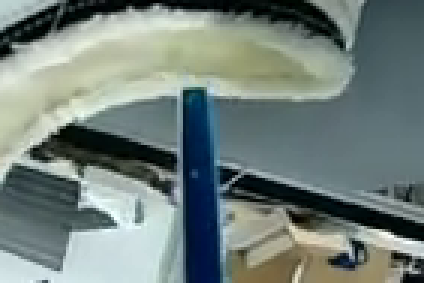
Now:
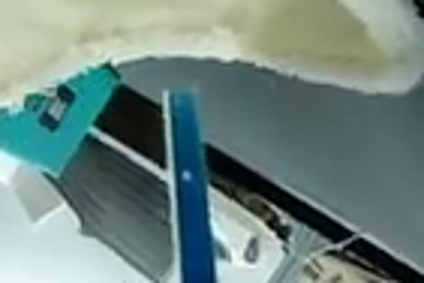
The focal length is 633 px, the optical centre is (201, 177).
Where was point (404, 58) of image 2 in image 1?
[332, 79]
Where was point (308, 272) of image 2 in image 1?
hidden
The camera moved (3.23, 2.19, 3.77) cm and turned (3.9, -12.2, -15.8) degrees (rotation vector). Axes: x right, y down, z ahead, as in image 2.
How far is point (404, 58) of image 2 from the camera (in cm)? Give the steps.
In image 1: (332, 79)
Lens distortion: too large to triangulate
Estimated depth ≈ 11.4 cm
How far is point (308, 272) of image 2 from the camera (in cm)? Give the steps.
In image 1: hidden, so can't triangulate
Estimated depth ≈ 154.7 cm
